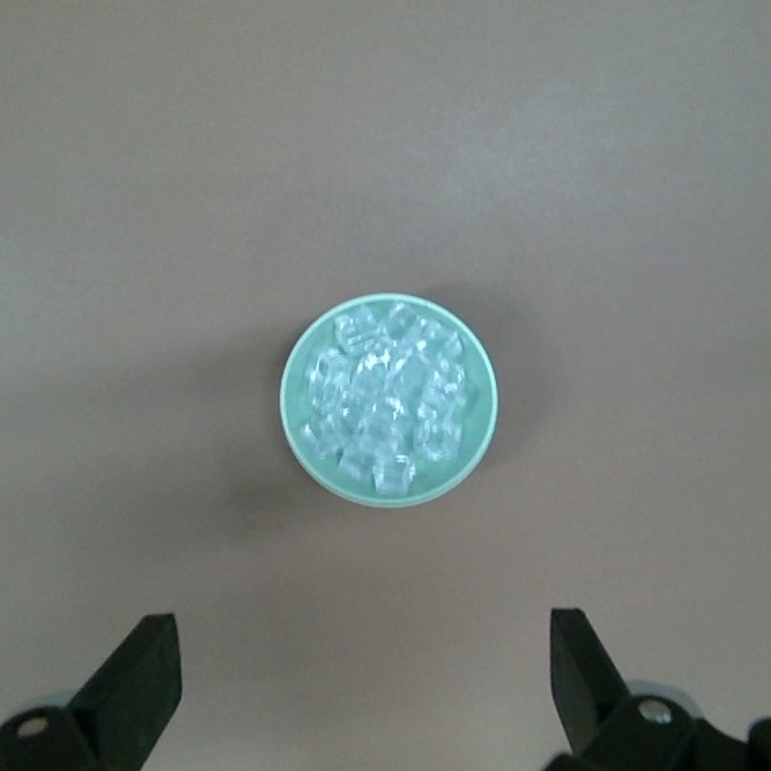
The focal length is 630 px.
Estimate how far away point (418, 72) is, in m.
0.392
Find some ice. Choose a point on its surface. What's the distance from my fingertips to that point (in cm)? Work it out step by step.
Where the fingertips would meet: pixel (365, 622), depth ≈ 16.4 cm
Ice: pixel (389, 400), depth ≈ 40.6 cm
Forward = object depth − fingertip depth = 40.6 − 16.4 = 24.2 cm
Right of the fingertips ≈ 0.0 cm
Down from the fingertips ≈ -5.5 cm
Straight-line distance = √(forward² + right² + down²) = √(24.2² + 0.0² + (-5.5)²) = 24.8 cm
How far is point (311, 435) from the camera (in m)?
0.405
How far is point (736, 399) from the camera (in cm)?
43.8
